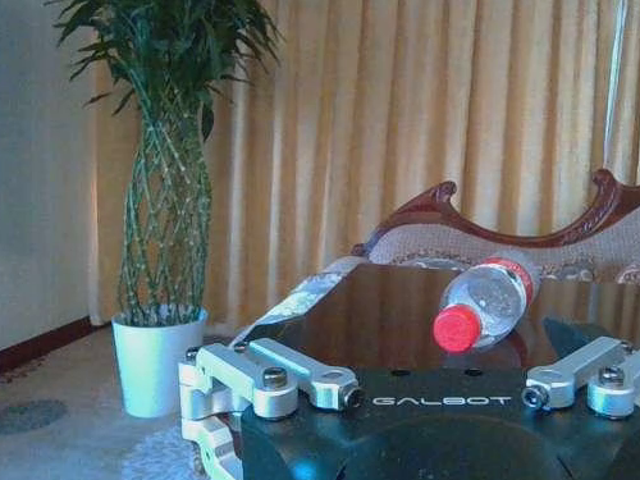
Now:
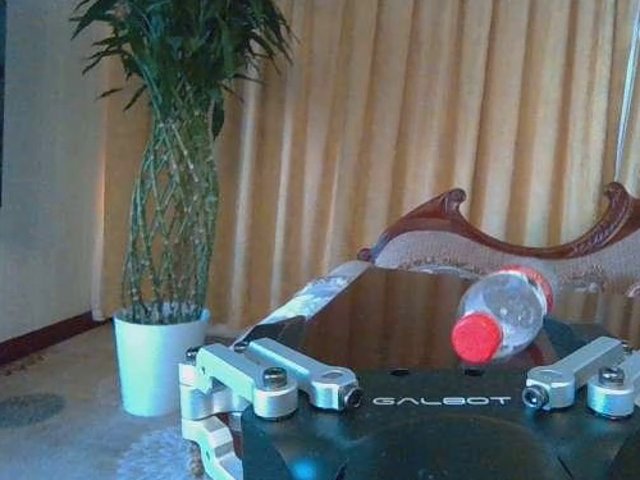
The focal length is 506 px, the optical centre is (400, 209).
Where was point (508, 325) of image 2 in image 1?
[488, 316]
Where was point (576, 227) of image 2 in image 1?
[566, 215]
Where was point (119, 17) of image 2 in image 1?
[104, 22]
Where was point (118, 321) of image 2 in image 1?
[116, 325]
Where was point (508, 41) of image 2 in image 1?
[494, 32]
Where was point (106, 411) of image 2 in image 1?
[108, 414]
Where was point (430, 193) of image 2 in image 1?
[422, 187]
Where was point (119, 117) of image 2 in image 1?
[109, 122]
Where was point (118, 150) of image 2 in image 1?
[109, 154]
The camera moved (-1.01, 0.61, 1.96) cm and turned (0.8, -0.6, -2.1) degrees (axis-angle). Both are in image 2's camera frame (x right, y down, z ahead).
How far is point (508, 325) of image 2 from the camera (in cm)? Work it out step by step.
Match in image 1: (488, 316)
Lens distortion: small
With the camera's turn undone = (488, 316) rotated by (-0.8, 0.6, 2.1) degrees = (490, 327)
Disparity in x = 490 - 508 = -18 px
Pixels from centre = 490 - 400 = 90 px
Depth = (focal length * move right - pixels from centre * move ahead) / disparity = (506 * (-1.01) - 90 * 1.96) / (-18) = (-511.06 - 176.4) / (-18) = -687.46 / (-18) = 38.2 cm
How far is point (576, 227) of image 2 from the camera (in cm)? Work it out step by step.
Match in image 1: (566, 215)
Lens distortion: small
With the camera's turn undone = (566, 215) rotated by (-0.8, 0.6, 2.1) degrees = (571, 228)
Disparity in x = 571 - 576 = -5 px, too small to triangulate
Estimated depth: about 228.7 cm
